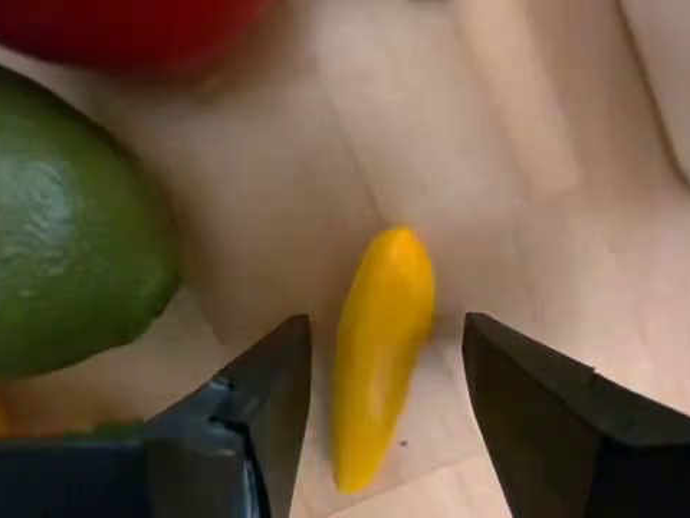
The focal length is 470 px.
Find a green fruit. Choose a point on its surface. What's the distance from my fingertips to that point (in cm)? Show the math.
Where the fingertips would meet: at (384, 340), depth ~ 10.9 cm
Green fruit: at (30, 275), depth ~ 6.7 cm
Ahead = object depth - fingertip depth = 6.7 - 10.9 = -4.2 cm
Right of the fingertips ~ -5.5 cm
Down from the fingertips ~ -1.6 cm
Distance = sqrt(ahead**2 + right**2 + down**2) = sqrt((-4.2)**2 + (-5.5)**2 + (-1.6)**2) = 7.1 cm
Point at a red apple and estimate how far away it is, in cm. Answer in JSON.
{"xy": [111, 35], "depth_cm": 7.1}
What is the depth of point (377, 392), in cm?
10.2
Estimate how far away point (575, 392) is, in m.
0.068
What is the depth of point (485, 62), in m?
0.106
